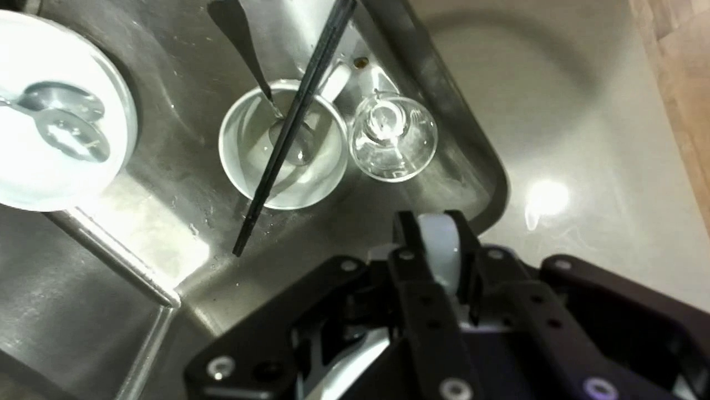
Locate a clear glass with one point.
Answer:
[394,144]

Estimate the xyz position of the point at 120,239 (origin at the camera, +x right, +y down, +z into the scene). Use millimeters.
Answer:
(-266, 43, 457)

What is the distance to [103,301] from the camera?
0.428 m

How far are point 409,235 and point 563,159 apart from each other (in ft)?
0.495

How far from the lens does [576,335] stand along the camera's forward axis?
0.276 feet

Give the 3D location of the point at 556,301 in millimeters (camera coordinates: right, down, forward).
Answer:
(47, 24, 97)

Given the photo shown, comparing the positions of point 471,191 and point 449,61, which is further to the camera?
point 471,191

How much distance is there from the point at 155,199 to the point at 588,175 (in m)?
0.412

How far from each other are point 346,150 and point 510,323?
271 millimetres

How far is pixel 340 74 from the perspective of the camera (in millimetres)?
335

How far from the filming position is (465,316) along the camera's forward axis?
13.3 cm

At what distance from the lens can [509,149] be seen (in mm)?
241

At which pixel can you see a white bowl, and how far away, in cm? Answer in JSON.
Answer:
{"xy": [49, 180], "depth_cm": 37.6}

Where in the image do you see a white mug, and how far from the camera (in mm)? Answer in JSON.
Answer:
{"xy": [250, 144], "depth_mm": 378}

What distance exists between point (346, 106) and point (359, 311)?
0.318 meters

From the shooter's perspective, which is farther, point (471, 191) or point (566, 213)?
point (471, 191)

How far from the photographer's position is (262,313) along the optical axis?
100 millimetres

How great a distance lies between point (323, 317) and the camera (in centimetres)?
10.2

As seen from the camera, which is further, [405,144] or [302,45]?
[405,144]

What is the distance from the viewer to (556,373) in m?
0.074
